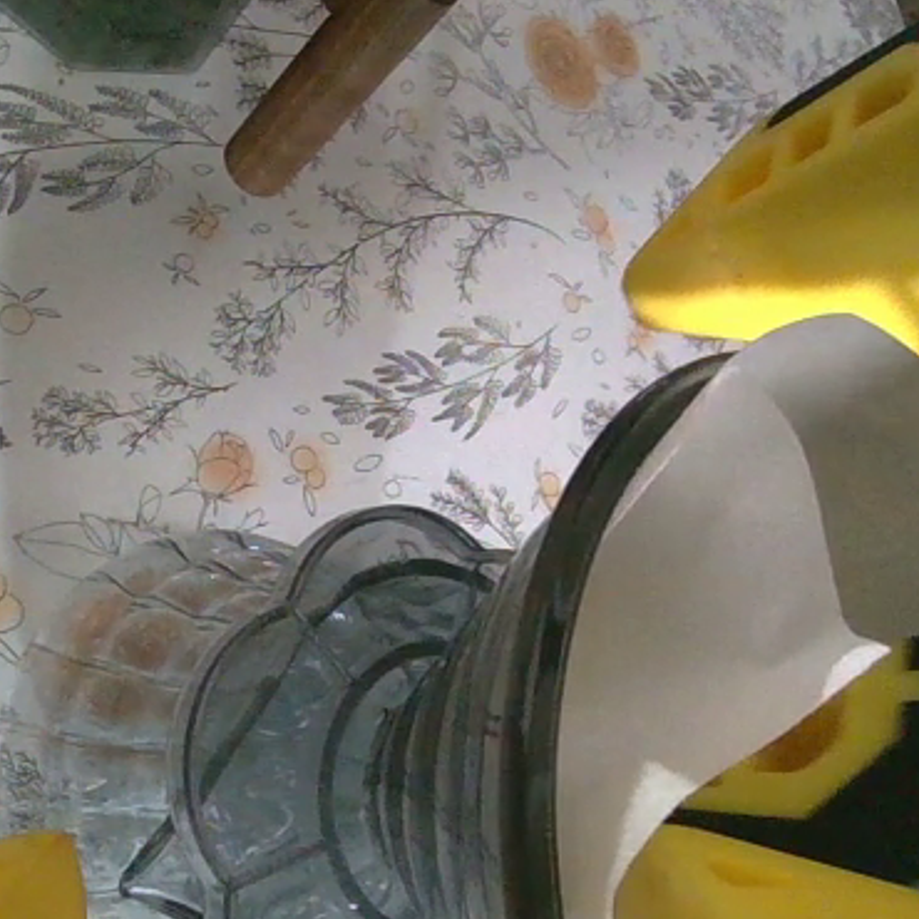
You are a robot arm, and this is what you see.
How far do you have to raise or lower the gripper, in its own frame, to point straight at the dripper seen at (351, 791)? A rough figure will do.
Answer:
Down 3 centimetres.
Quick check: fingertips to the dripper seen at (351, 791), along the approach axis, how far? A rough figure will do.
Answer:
Approximately 4 centimetres.
